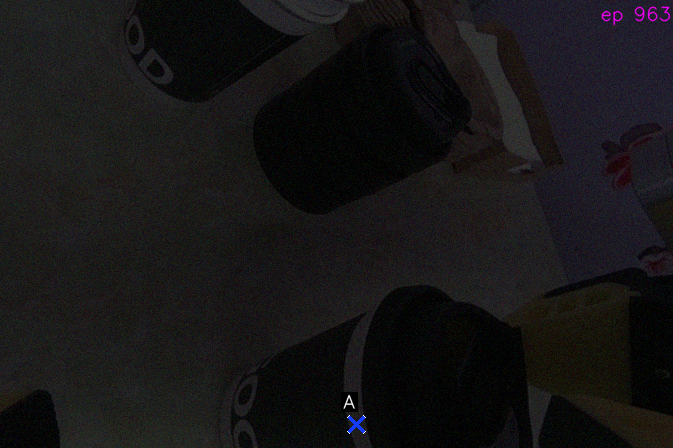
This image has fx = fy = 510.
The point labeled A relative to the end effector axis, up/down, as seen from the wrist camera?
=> Down 70 millimetres.
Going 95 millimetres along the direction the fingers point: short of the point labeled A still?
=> No.
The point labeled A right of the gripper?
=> Yes.
